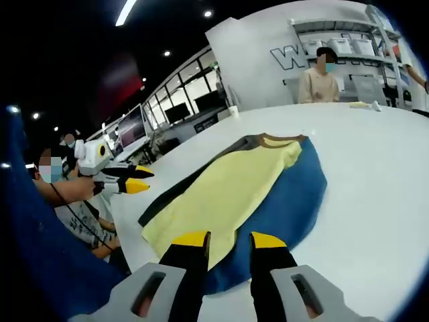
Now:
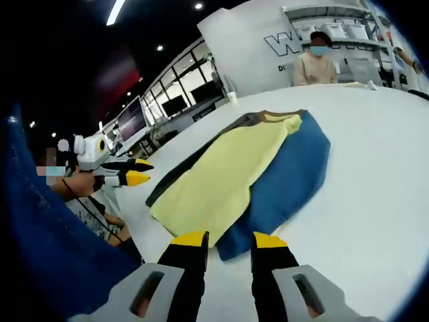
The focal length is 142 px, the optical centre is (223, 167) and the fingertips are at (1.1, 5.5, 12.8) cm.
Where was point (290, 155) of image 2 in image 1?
[285, 193]
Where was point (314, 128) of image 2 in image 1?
[313, 160]
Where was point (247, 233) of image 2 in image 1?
[229, 273]
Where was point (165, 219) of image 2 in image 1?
[156, 242]
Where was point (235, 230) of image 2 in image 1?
[218, 272]
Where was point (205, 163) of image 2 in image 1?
[198, 189]
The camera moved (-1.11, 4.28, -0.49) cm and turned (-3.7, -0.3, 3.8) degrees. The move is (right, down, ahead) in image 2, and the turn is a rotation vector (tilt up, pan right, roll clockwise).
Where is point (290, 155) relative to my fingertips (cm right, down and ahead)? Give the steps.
Match in image 1: (285, 193)
Lens distortion: too large to triangulate
Depth by eye ~ 21.7 cm
Right of the camera ~ 11.2 cm
Down from the camera ~ -2.0 cm
Offset = (right, down, depth) - fingertips = (11.2, -2.0, 21.7) - (1.1, 5.5, 12.8) = (10.1, -7.5, 8.9) cm
Between the fingers? no
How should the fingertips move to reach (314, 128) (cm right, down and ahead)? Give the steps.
Match in image 1: (313, 160)
Lens distortion: too large to triangulate
Depth by eye ~ 25.6 cm
Right of the camera ~ 19.9 cm
Down from the camera ~ -8.6 cm
Offset = (right, down, depth) - fingertips = (19.9, -8.6, 25.6) - (1.1, 5.5, 12.8) = (18.8, -14.1, 12.8) cm
Between the fingers? no
